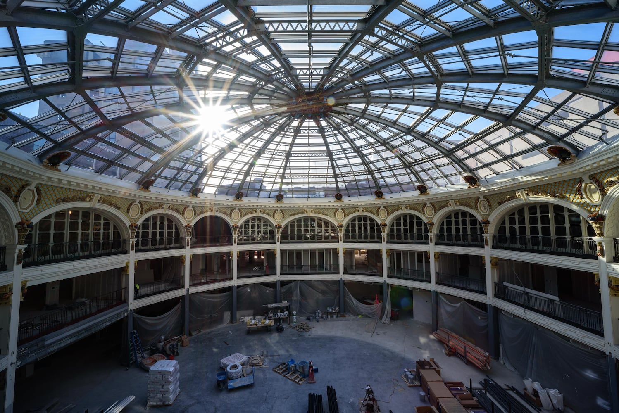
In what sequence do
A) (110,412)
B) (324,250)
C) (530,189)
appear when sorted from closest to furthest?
1. (110,412)
2. (530,189)
3. (324,250)

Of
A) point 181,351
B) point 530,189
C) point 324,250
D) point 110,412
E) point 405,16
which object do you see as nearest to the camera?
point 405,16

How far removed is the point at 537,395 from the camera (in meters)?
14.1

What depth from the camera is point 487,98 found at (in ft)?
44.5

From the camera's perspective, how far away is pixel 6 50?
311 inches

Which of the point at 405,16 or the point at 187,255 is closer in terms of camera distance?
the point at 405,16

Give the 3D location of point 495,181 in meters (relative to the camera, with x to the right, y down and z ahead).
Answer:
(12.32, -1.66, 18.33)

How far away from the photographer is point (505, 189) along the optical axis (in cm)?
1792

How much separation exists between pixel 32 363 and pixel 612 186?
32.0m

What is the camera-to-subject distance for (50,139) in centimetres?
1331

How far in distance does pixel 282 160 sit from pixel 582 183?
19.7 m

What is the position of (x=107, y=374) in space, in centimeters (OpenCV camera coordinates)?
(-1250, 1041, 1708)

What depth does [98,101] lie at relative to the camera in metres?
12.0

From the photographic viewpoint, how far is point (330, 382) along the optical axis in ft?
54.2

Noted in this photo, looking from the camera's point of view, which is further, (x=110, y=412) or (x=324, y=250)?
(x=324, y=250)

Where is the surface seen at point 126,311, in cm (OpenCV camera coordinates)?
(-1252, 717, 1892)

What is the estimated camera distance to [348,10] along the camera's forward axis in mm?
9758

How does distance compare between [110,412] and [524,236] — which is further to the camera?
[524,236]

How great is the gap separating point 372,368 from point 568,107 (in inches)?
690

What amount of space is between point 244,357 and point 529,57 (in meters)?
21.4

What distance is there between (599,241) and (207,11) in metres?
18.8

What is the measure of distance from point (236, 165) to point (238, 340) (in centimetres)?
1444

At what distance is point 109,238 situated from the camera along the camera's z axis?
766 inches
